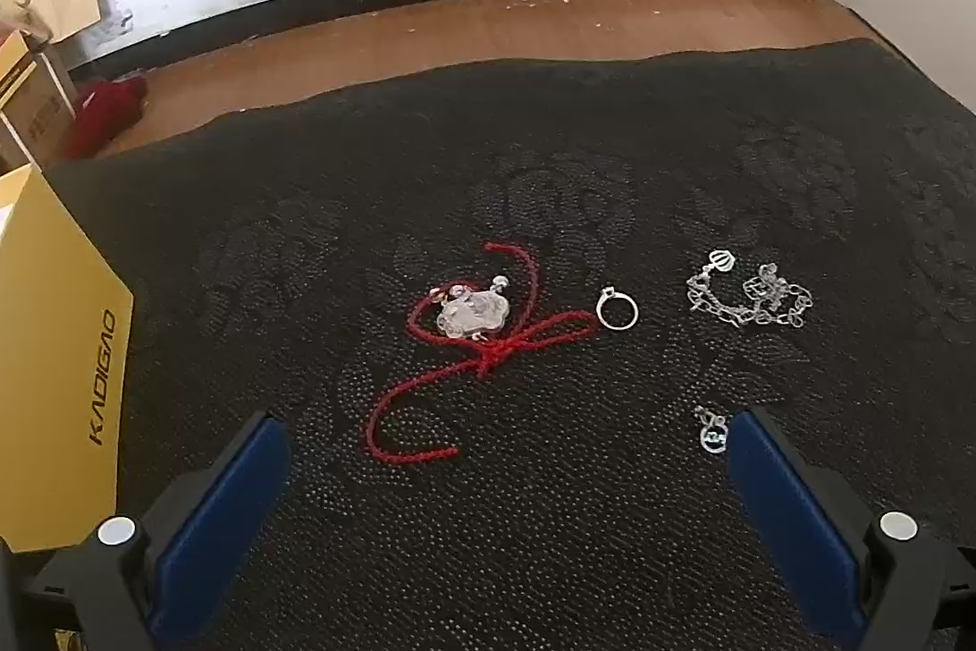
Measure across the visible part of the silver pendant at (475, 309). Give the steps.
Real size: about 3.3 cm
Edge pixels: (437, 317), (509, 303)
Size in the image = sqrt((509 - 437)^2 + (317 - 303)^2) = 73 px
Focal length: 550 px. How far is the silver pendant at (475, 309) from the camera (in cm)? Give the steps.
Distance from the camera = focal length * real size / size in the image = 550 * 3.3 / 73 = 24.9 cm
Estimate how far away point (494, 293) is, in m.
0.249
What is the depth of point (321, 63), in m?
1.243
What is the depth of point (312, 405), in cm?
22.8
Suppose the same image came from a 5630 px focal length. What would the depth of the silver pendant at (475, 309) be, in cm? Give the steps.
Distance from the camera = focal length * real size / size in the image = 5630 * 3.3 / 73 = 254.5 cm
